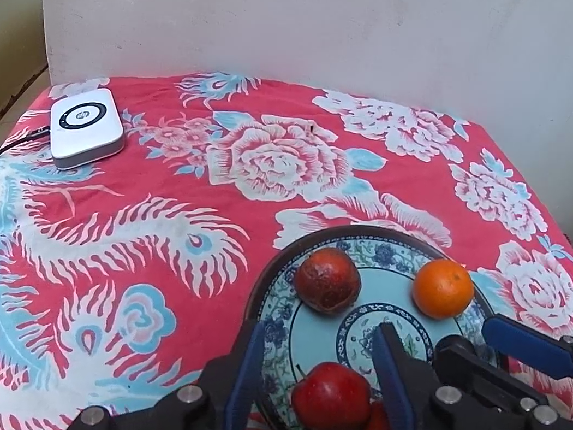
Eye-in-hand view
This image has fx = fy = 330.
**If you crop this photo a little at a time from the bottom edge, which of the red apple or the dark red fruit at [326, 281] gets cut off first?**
the red apple

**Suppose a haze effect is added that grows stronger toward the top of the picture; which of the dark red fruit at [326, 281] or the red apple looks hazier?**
the dark red fruit

